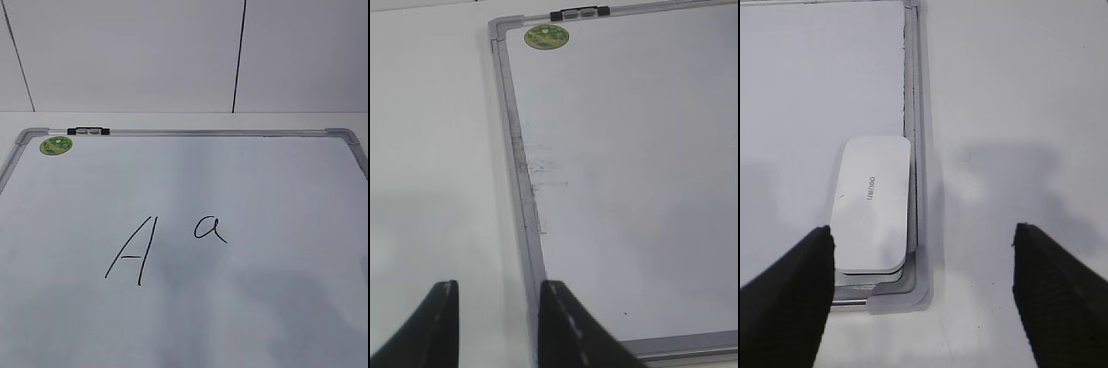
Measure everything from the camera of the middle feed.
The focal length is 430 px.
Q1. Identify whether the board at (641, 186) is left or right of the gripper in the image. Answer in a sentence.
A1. The side of the gripper that the board at (641, 186) is on is the right.

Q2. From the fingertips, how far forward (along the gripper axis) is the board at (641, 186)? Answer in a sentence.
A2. The approach-axis offset between the TCP and the board at (641, 186) is 26.9 cm.

